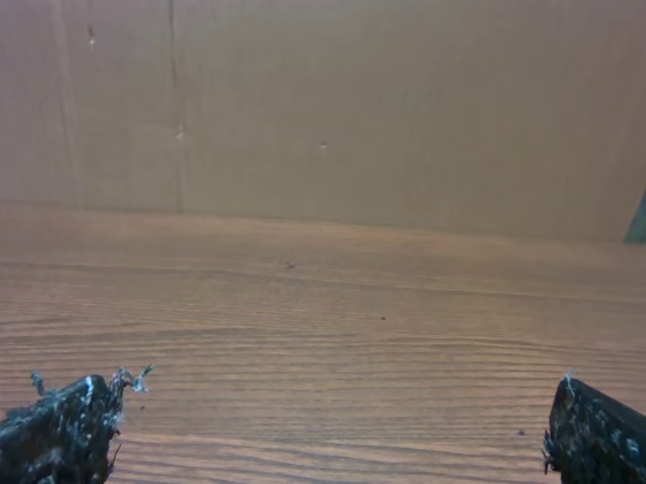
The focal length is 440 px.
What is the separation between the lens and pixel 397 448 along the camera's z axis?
0.980ft

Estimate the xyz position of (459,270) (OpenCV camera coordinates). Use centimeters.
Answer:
(16.8, 3.5, 53.1)

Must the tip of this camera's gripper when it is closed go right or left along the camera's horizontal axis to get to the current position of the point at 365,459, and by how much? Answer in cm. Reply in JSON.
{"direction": "right", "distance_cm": 2.5}

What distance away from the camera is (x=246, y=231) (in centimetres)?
59.0

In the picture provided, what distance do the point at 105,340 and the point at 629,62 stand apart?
68.2 cm

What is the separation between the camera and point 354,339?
40.3 cm

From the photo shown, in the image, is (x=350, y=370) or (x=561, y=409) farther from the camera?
(x=350, y=370)

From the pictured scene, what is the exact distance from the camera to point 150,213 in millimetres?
624

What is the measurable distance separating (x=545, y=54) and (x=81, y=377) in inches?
24.20

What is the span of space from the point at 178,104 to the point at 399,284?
36.5 centimetres

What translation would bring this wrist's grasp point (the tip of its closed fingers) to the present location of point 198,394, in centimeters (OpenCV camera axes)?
(-9.7, 8.1, 23.8)

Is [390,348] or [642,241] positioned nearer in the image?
[390,348]

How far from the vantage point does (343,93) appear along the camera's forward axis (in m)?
0.565

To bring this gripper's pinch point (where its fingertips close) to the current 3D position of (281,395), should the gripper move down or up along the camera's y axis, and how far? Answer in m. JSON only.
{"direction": "down", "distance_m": 0.083}

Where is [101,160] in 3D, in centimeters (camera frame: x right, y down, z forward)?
(-30.2, -11.1, 60.6)

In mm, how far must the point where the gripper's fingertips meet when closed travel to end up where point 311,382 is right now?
268

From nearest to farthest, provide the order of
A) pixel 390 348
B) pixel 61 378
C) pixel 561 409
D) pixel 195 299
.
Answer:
pixel 561 409 < pixel 61 378 < pixel 390 348 < pixel 195 299

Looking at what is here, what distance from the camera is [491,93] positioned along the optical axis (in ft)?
1.846

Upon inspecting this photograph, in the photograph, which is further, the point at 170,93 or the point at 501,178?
the point at 501,178

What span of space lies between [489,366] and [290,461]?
0.195 m

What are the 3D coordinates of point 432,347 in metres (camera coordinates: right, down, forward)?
(0.101, 0.097, 0.397)

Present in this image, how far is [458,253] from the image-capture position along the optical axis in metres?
0.578

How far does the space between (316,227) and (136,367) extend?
323 millimetres

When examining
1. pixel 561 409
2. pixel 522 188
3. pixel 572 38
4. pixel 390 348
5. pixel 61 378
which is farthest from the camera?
pixel 522 188

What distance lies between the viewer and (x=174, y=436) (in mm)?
300

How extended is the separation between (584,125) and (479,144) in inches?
5.68

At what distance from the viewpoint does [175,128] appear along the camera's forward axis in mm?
587
